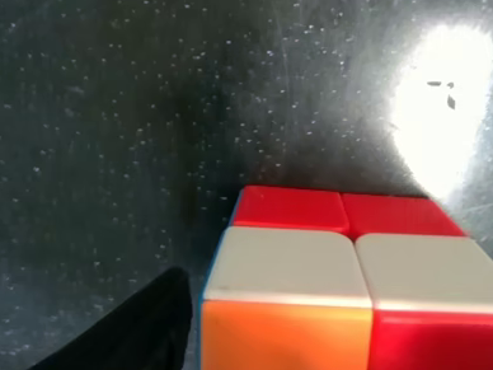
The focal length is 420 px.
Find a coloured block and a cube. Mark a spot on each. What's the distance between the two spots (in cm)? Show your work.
Coloured block: pixel (272, 207), depth ≈ 9.3 cm
Cube: pixel (456, 318), depth ≈ 6.3 cm
Gap across the image ≈ 3.2 cm
Depth gap = 9.3 - 6.3 = 3.0 cm
Distance = √(gap across the image² + depth gap²) = √(3.2² + 3.0²) = 4.4 cm
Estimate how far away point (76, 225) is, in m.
0.107
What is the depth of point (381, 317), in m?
0.063
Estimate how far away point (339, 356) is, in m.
0.064
